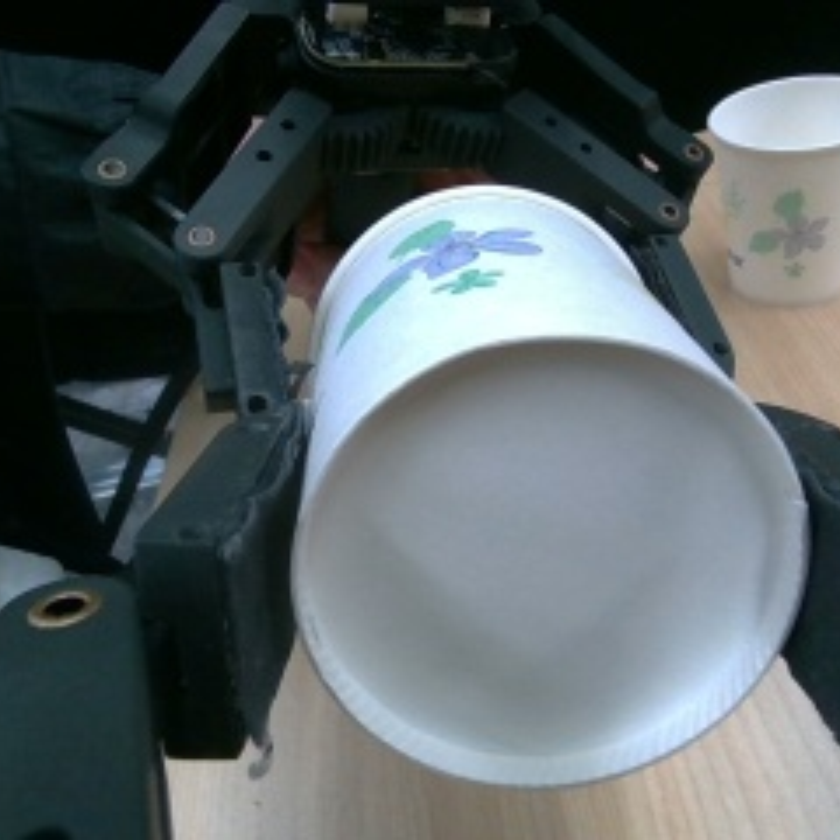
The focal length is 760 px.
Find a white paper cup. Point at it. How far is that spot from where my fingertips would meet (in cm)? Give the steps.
Where the fingertips would meet: at (520, 463), depth ≈ 11.2 cm
White paper cup: at (551, 551), depth ≈ 7.6 cm
Ahead = object depth - fingertip depth = 7.6 - 11.2 = -3.6 cm
Right of the fingertips ≈ 0.0 cm
Down from the fingertips ≈ 0.7 cm
Straight-line distance = √(ahead² + right² + down²) = √((-3.6)² + 0.0² + 0.7²) = 3.7 cm
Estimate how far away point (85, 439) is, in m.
1.41
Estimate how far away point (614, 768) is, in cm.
8.0
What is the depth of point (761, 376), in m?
0.32
